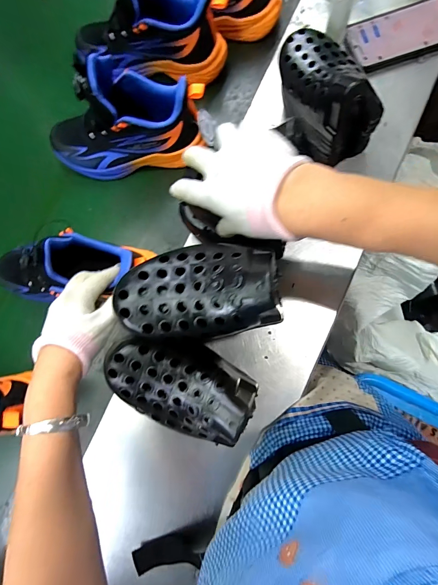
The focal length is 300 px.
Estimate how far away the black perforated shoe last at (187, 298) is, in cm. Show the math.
Edge pixels: (112, 301), (277, 284)
True size across the view: about 13.5 cm
Size in the image = sqrt((277 - 112)^2 + (301 - 284)^2) = 166 px
Depth = focal length * true size / size in the image = 300 * 13.5 / 166 = 24.4 cm
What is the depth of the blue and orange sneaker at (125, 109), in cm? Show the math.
Edge pixels: (50, 133), (201, 134)
True size across the view: about 21.1 cm
Size in the image = sqrt((201 - 50)^2 + (134 - 133)^2) = 151 px
Depth = focal length * true size / size in the image = 300 * 21.1 / 151 = 41.9 cm
